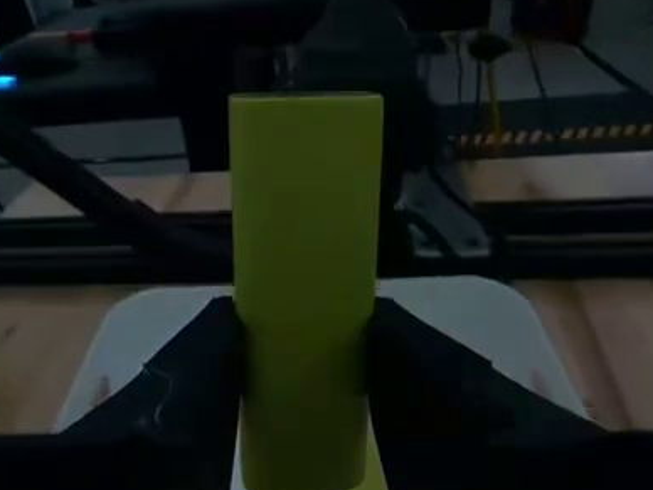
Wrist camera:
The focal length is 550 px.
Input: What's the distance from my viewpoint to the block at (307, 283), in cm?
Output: 9.4 cm
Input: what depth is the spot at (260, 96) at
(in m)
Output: 0.090 m
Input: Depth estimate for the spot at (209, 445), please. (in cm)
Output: 6.7 cm
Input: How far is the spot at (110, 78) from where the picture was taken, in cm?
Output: 65.4 cm
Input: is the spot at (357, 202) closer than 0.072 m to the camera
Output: no
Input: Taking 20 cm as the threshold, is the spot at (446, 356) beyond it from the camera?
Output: no
